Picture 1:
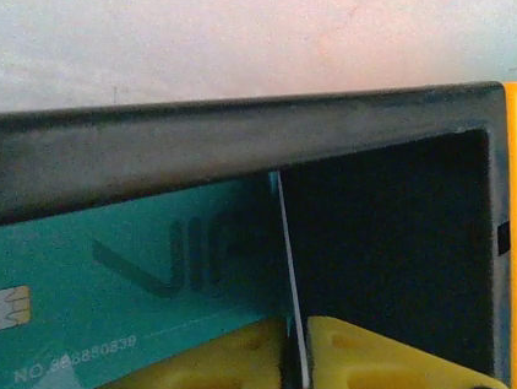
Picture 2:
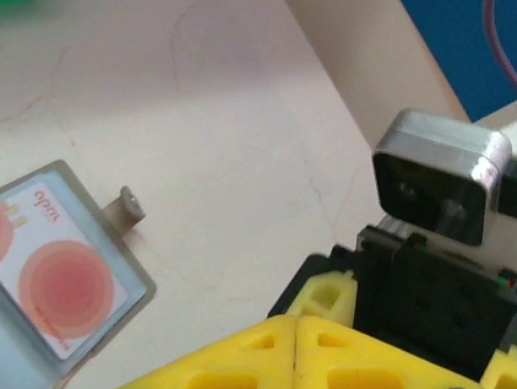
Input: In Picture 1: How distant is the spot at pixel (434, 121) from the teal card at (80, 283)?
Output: Straight-line distance, the teal card at (80, 283) to the spot at pixel (434, 121): 3.3 inches.
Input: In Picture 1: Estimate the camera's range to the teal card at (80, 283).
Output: Seen from the camera, the teal card at (80, 283) lies at a depth of 4.5 inches.
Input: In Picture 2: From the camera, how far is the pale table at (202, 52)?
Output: The pale table at (202, 52) appears at a camera distance of 18.7 inches.
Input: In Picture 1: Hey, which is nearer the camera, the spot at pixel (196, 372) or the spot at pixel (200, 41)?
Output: Of the spot at pixel (196, 372) and the spot at pixel (200, 41), the shallower in depth is the spot at pixel (196, 372).
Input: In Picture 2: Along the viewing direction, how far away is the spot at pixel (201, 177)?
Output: The picture puts the spot at pixel (201, 177) at a depth of 15.7 inches.
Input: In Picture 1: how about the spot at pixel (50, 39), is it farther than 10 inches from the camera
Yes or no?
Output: No.
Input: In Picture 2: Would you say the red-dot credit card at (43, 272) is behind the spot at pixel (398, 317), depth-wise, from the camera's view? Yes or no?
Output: Yes.
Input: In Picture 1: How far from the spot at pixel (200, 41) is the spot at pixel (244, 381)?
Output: The 3D distance between the spot at pixel (244, 381) and the spot at pixel (200, 41) comes to 4.0 inches.
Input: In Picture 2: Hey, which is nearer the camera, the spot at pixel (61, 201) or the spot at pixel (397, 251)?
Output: Of the spot at pixel (61, 201) and the spot at pixel (397, 251), the shallower in depth is the spot at pixel (397, 251).
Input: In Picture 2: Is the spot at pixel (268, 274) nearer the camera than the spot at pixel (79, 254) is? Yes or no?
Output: No.
